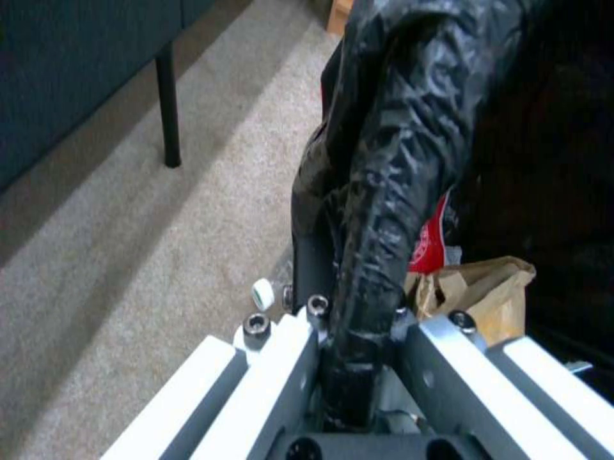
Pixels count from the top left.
Find the depth of the point at column 327, row 31. [m]
0.927 m

Say whether the brown paper bag at column 479, row 291 is located less than 0.1 m from the camera that shot this. (Y/N)
N

Is the point at column 69, row 167 less than 0.2 m away from where the picture was taken? (Y/N)
N

Need depth of the point at column 77, row 228 from the camera. [m]
0.447 m

What distance separates the point at column 329, row 43 from the camera? [m]
0.892 m

Find the real distance, not the image one, between the brown paper bag at column 479, row 291 and the point at column 327, row 31. [m]
0.848 m

Find the depth of the point at column 123, row 407. [m]
0.357 m

Which lies at the greater depth: the point at column 245, row 124 or the point at column 188, row 165?
The point at column 245, row 124

